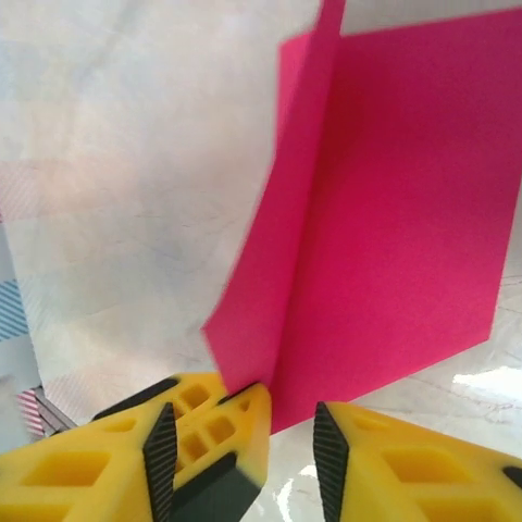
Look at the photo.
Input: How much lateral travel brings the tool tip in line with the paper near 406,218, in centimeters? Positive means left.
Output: -5.7
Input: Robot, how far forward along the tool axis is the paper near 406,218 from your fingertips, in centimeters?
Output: 7.2
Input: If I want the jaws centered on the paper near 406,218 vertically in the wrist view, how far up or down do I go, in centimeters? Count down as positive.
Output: -2.1
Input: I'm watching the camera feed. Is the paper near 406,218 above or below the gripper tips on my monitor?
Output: above
